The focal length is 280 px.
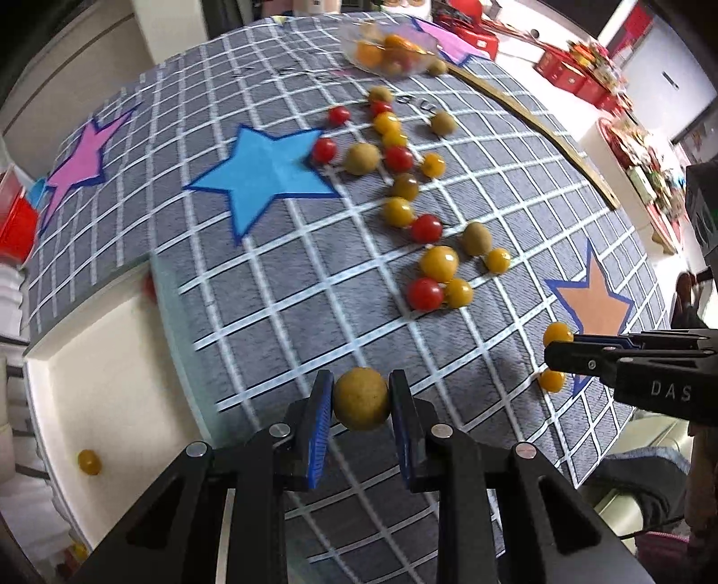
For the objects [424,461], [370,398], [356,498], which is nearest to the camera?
[424,461]

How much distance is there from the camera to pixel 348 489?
147mm

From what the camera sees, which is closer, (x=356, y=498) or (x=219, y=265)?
(x=356, y=498)

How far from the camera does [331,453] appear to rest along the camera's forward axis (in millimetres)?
152

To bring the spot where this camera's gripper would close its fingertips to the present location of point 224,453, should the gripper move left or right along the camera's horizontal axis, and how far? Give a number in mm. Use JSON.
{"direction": "left", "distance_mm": 40}

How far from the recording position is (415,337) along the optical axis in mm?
175

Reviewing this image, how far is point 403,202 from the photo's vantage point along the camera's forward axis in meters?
0.178

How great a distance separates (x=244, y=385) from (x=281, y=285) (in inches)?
2.70

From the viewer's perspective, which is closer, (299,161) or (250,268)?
(250,268)

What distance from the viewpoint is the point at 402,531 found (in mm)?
141

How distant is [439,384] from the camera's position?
16.9 centimetres

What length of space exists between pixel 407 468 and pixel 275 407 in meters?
0.111

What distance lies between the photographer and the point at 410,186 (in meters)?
0.183

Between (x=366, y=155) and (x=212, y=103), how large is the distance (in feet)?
0.678

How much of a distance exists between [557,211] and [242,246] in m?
0.290

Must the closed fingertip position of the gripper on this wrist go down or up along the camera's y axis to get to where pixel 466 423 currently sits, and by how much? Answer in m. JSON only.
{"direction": "down", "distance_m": 0.043}

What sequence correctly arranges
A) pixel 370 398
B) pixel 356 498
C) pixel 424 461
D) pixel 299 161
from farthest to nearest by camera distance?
pixel 299 161, pixel 356 498, pixel 370 398, pixel 424 461

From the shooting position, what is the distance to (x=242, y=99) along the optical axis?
0.216 m

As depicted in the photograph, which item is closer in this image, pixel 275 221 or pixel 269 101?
pixel 275 221

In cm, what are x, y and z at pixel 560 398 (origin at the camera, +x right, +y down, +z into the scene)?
(16.0, 7.4, 17.3)

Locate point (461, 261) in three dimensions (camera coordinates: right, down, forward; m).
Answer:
(0.072, -0.032, 0.190)

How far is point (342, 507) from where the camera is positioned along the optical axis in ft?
0.470

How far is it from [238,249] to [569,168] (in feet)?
1.226

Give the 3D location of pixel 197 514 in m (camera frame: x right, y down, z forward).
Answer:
(-0.037, 0.047, 0.041)

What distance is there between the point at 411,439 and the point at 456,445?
0.013 metres

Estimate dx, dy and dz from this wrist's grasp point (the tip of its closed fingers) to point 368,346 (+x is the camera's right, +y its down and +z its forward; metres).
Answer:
(0.004, -0.010, 0.040)

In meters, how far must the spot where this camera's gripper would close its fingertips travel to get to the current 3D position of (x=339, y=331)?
0.047
